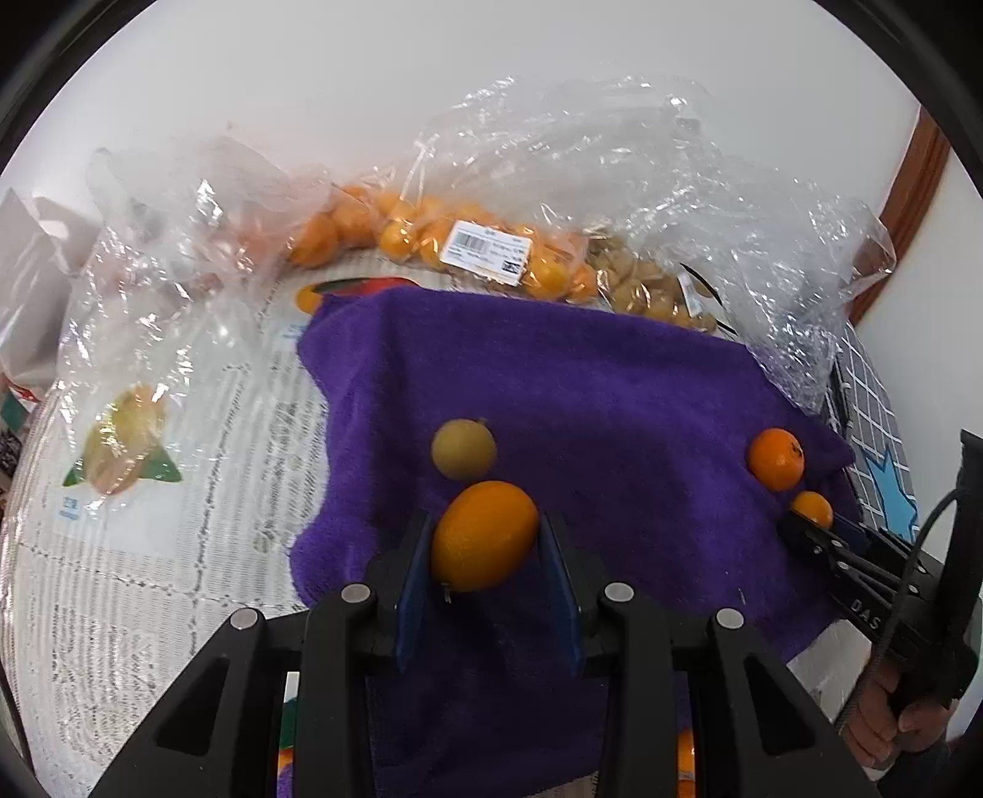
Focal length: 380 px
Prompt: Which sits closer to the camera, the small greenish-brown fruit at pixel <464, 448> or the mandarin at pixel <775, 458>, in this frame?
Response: the small greenish-brown fruit

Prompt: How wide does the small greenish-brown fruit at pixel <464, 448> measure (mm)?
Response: 26 millimetres

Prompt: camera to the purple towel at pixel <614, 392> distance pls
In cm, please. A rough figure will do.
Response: 22 centimetres

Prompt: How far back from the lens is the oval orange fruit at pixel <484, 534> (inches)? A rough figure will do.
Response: 4 inches

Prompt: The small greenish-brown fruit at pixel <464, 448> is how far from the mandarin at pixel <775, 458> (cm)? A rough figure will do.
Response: 19 centimetres

